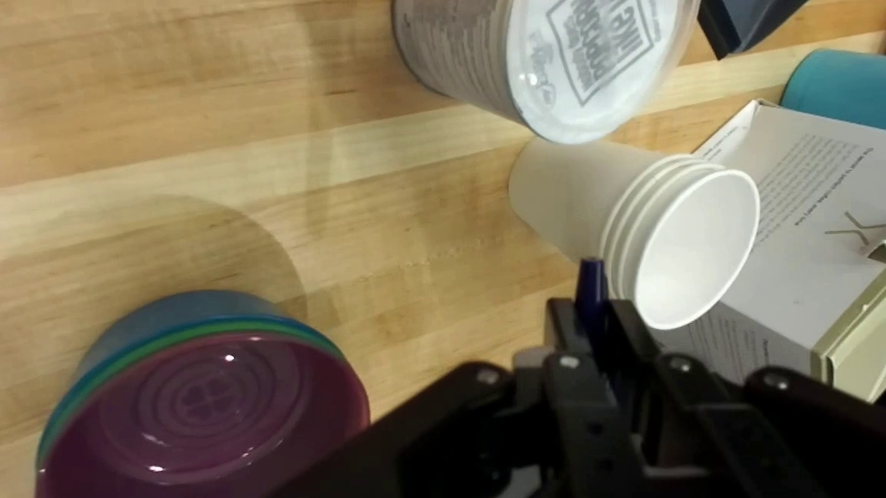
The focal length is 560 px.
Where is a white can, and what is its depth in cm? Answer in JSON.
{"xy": [558, 62], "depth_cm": 19.2}
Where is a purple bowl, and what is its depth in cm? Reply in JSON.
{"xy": [237, 406], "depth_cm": 26.9}
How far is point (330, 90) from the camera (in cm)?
24.3
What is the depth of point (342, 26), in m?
0.23
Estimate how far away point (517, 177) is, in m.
0.31
